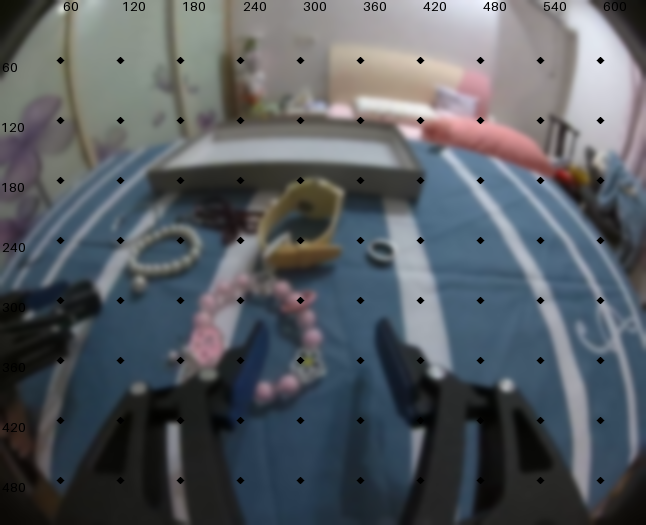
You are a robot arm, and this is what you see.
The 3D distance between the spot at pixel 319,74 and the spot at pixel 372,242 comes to 2191 millimeters.
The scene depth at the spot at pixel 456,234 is 204 millimeters.
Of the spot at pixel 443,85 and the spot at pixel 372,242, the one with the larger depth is the spot at pixel 443,85.
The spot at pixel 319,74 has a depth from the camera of 1693 millimeters.
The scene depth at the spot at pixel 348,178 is 231 millimeters.
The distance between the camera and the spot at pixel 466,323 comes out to 140 millimeters.
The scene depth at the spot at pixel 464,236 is 202 millimeters.
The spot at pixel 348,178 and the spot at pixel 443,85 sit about 2202 millimeters from each other.
